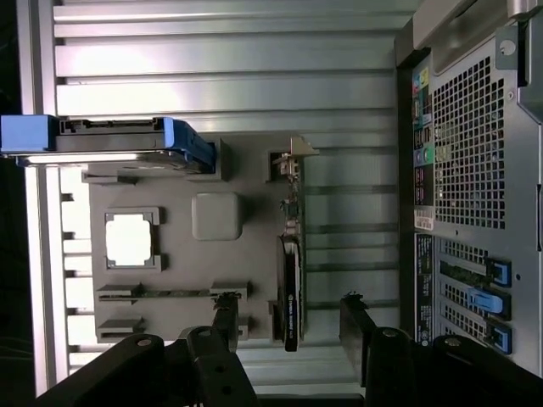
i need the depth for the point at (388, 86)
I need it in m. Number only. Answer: 0.335
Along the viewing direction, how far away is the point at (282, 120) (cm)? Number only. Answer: 33.9
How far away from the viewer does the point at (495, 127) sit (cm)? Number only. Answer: 20.9
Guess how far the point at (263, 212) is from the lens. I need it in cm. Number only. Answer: 33.7
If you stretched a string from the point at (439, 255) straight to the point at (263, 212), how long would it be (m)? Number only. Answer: 0.175
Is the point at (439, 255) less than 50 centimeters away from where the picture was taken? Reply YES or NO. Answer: YES
